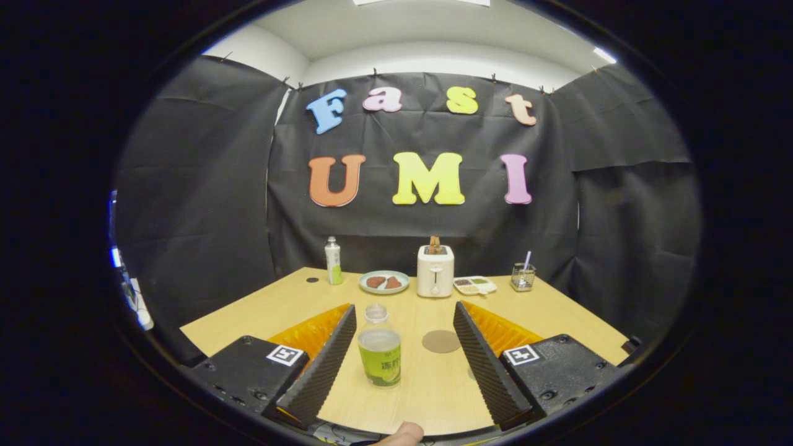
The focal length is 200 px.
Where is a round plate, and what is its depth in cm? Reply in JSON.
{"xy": [384, 273], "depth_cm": 86.1}
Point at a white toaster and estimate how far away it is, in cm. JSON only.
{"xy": [436, 264], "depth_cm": 64.8}
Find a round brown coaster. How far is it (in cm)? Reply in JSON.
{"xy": [438, 341], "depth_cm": 38.4}
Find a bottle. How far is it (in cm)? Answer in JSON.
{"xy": [378, 339], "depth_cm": 22.4}
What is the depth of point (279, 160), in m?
0.919
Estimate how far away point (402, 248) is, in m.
0.935
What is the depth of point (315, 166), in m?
0.963
